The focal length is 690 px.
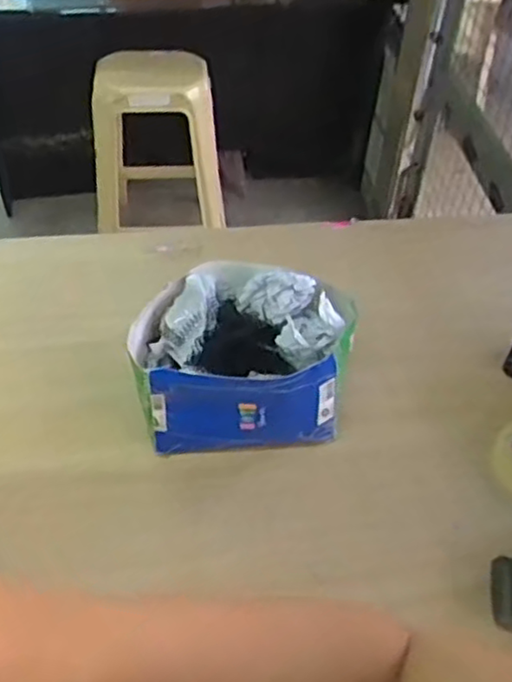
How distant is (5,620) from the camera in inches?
9.44

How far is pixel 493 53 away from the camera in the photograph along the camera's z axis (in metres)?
1.752

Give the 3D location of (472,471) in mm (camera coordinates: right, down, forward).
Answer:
(268, 162, 850)

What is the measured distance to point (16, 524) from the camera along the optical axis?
84.3 cm

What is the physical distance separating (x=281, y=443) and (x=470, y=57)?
57.41 inches

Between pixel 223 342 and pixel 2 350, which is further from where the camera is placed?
pixel 2 350

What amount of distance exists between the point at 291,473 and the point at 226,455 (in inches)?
3.24

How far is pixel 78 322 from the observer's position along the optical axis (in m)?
1.025

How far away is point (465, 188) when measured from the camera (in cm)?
199.8

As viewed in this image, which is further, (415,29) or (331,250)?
(415,29)

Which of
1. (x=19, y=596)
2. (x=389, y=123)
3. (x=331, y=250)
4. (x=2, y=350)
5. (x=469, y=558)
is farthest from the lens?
(x=389, y=123)

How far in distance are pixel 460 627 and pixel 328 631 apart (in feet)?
1.548

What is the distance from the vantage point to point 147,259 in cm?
109.0

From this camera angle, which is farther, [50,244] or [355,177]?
[355,177]

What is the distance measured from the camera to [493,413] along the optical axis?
99.9 centimetres

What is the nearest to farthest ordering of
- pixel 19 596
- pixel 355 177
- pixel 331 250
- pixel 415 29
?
pixel 19 596 → pixel 331 250 → pixel 415 29 → pixel 355 177

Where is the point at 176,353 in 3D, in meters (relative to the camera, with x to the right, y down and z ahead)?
(-0.096, 0.016, 0.827)

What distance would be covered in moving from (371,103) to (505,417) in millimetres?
1796

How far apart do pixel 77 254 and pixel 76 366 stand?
0.196 metres

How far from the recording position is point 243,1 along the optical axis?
2.532 m

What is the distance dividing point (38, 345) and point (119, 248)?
20.7 centimetres

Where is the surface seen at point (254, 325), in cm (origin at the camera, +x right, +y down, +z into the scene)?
(-0.2, -1.9, 83.8)

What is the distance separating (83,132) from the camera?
261.7 cm
